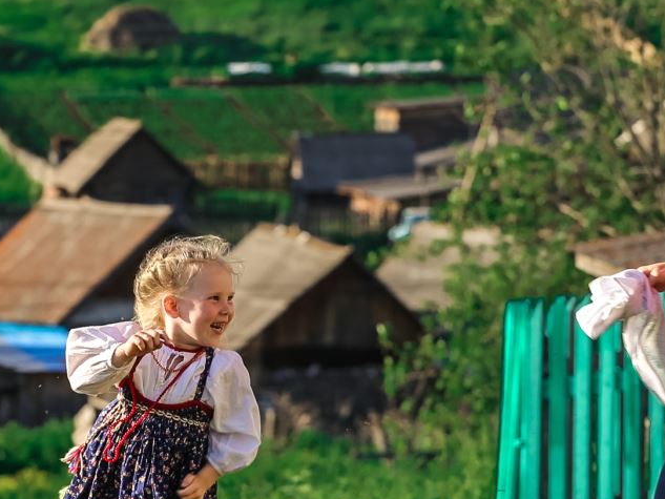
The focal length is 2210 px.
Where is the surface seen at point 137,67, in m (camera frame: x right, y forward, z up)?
(-6.08, 68.95, 5.65)

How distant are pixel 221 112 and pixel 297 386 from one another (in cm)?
3054

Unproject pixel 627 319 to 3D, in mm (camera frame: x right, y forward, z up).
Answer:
(864, 6458, -206)

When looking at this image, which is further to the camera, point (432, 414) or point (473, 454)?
point (432, 414)

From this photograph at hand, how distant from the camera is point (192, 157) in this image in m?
60.4

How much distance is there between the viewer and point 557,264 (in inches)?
928

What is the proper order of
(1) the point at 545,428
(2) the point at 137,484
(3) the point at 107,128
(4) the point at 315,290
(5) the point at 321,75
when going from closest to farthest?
(2) the point at 137,484 < (1) the point at 545,428 < (4) the point at 315,290 < (3) the point at 107,128 < (5) the point at 321,75

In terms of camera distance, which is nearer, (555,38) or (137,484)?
(137,484)

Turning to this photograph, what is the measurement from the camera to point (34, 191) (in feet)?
190

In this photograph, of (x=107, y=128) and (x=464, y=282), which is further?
(x=107, y=128)

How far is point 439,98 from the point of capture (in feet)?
216

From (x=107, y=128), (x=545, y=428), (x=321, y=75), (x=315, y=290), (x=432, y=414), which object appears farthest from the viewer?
(x=321, y=75)

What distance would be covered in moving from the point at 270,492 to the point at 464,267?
29.8ft

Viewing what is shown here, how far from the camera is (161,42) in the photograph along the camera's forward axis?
71.3 m

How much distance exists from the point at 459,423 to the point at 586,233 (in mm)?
2880

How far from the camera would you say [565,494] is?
11986 millimetres

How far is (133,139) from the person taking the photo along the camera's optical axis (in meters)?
55.7

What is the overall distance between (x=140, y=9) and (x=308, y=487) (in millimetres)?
57912

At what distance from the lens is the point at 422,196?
5799 cm

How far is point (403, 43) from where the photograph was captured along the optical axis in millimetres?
72458

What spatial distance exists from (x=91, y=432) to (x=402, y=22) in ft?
224

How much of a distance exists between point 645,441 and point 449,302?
25.0 meters

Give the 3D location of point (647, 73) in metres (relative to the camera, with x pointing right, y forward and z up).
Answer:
(3.57, 25.08, 2.00)
